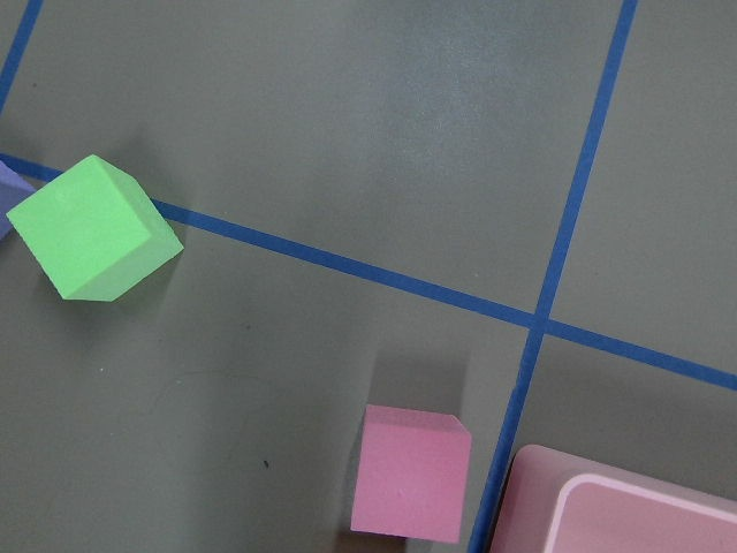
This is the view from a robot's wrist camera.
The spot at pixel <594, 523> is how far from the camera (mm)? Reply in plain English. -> Seen from the camera, the spot at pixel <594, 523> lies at a depth of 348 millimeters.
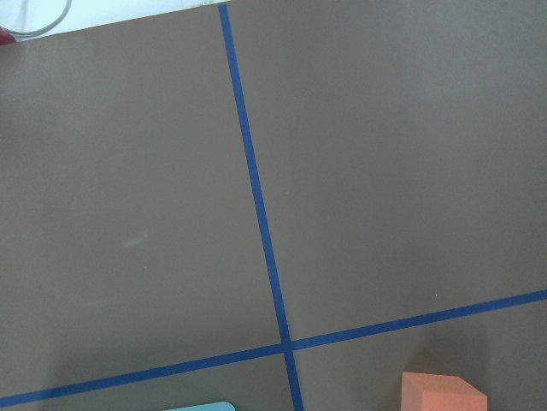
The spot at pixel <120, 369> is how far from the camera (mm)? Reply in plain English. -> Seen from the camera, the spot at pixel <120, 369> lies at a depth of 422 millimeters.
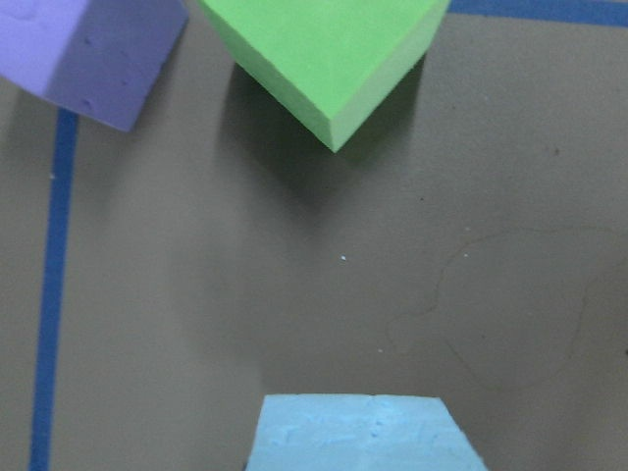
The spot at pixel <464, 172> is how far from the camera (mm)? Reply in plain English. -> Seen from the camera, the spot at pixel <464, 172> lies at a depth of 195 millimeters.
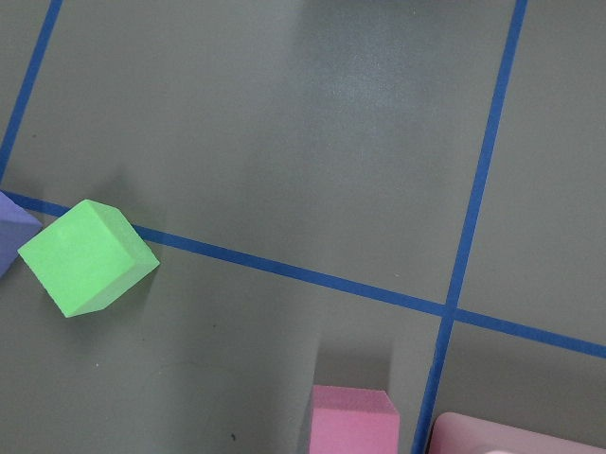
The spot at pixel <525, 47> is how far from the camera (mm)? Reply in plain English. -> Seen from the camera, the spot at pixel <525, 47> lies at a depth of 383 millimeters.
